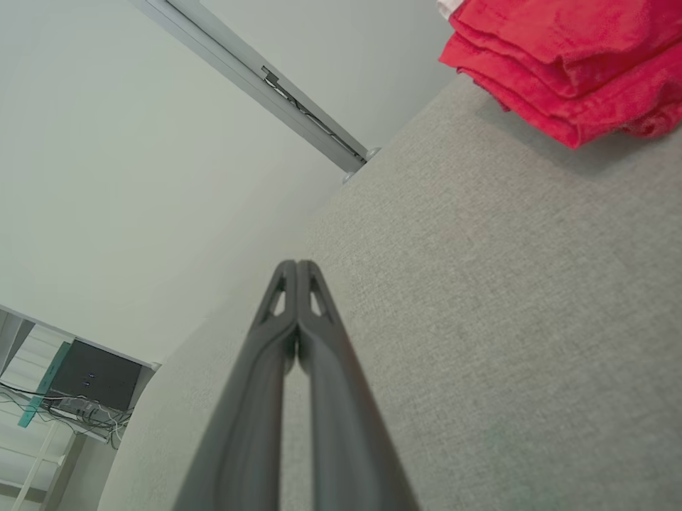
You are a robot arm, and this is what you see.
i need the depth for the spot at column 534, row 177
about 219 millimeters
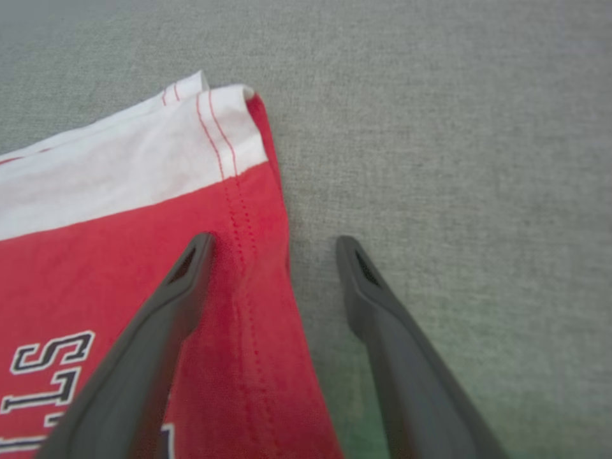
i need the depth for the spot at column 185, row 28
about 149 millimeters
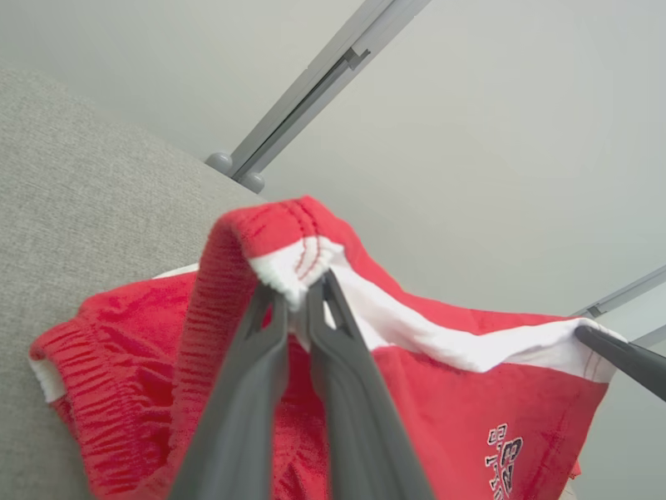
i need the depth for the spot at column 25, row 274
about 167 millimeters
